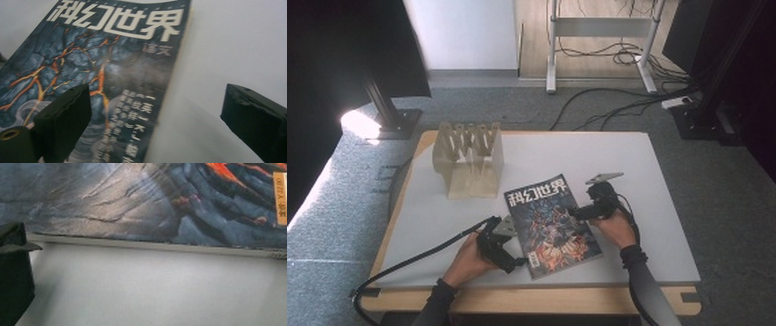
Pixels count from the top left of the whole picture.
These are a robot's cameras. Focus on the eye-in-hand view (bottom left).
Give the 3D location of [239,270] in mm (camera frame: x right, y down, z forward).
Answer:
(31, 8, 96)

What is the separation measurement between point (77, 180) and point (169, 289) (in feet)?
0.144

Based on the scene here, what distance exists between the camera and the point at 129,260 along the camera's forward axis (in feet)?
0.325

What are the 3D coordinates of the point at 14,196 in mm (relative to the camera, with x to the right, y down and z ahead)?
(-38, -14, 90)

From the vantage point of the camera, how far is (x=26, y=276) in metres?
0.080

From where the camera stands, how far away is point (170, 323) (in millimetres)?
92

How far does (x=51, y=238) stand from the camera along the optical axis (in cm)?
8.9

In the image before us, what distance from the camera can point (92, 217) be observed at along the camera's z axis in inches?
3.70

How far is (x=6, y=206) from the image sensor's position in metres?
0.089

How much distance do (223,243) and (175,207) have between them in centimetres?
1.9

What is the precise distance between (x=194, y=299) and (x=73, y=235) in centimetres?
4.1

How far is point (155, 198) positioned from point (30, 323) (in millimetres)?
54

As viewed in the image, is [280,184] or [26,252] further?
[280,184]

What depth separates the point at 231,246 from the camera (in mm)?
92

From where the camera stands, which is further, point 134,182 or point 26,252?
point 134,182

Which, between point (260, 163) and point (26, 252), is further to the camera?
point (260, 163)

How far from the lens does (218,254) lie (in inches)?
3.86

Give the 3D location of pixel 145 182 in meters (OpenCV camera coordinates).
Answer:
(0.001, -0.020, 0.098)

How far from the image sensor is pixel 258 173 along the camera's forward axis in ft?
0.324

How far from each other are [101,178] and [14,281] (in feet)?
0.125

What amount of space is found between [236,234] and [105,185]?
43mm
